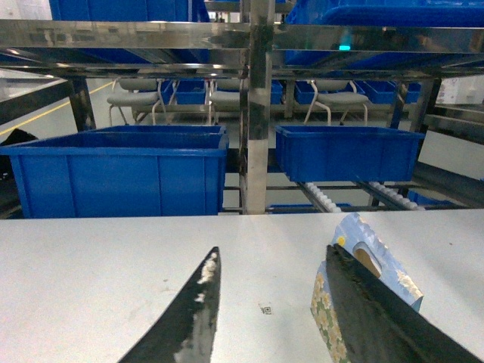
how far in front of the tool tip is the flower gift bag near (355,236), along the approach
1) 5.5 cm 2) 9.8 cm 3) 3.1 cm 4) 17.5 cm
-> 4)
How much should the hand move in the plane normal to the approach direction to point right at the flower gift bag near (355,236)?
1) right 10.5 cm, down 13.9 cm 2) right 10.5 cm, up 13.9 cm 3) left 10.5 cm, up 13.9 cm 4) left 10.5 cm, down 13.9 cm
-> 1)
